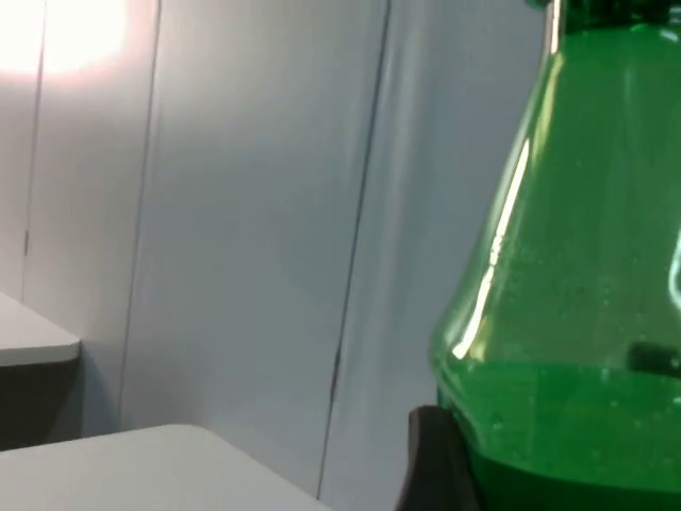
Tell me the distance from the viewpoint to the grey partition wall @ (244, 212). No need to be exact. Answer: roughly 69 cm
The spot at pixel (208, 282) and the spot at pixel (314, 376): which is further from the camera? Answer: the spot at pixel (208, 282)
Which is further into the scene, the spot at pixel (329, 376) or the spot at pixel (118, 25)? Answer: the spot at pixel (118, 25)
Say which is more distant from the camera: the spot at pixel (361, 98) or the spot at pixel (34, 121). Answer: the spot at pixel (34, 121)
Can you tell if the spot at pixel (317, 202) is more than 40 cm away from the camera? Yes or no? Answer: yes
